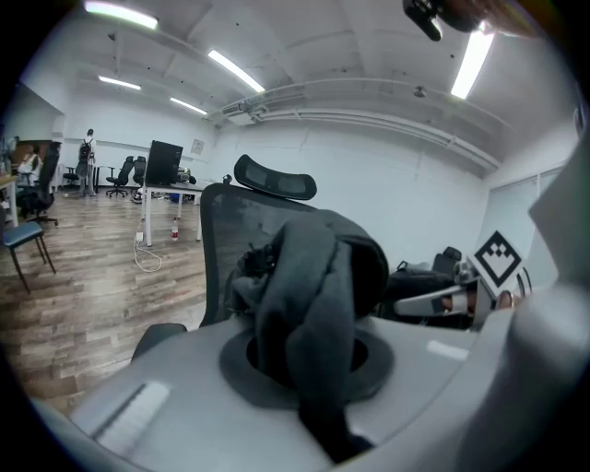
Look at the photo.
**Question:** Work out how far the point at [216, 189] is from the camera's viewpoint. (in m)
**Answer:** From the lens, the point at [216, 189] is about 0.44 meters away.

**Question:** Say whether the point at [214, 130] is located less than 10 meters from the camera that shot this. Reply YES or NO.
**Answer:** YES.

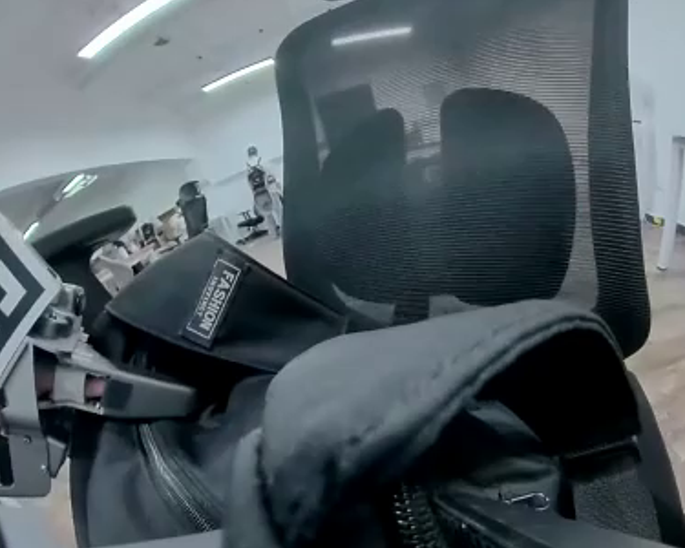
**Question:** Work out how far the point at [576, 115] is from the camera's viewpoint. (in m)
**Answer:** From the lens, the point at [576, 115] is about 0.20 meters away.

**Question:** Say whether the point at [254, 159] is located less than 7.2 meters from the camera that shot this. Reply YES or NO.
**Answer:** YES.

